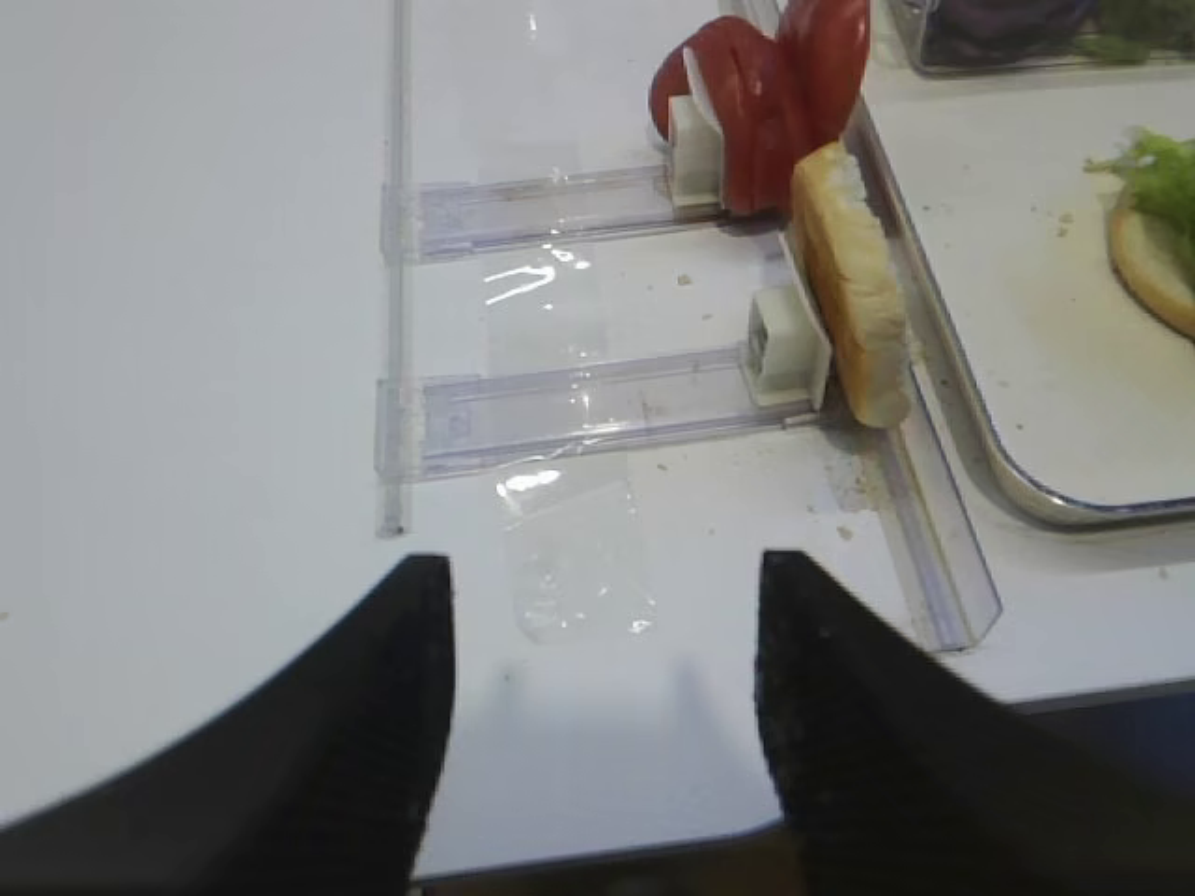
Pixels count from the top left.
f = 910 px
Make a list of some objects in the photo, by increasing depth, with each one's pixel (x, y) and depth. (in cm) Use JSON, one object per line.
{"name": "bread slice", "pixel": [843, 249], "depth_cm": 25.3}
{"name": "white plastic block", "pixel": [788, 346], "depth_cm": 29.2}
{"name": "metal tray", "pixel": [1115, 400], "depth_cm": 31.7}
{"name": "red tomato slice", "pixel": [826, 43], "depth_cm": 32.2}
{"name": "red tomato slice", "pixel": [755, 99], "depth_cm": 32.9}
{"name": "bread slice", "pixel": [1143, 247], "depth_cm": 33.5}
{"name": "white plastic block", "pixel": [695, 146], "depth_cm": 35.2}
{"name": "clear plastic container", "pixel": [551, 299], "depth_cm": 35.8}

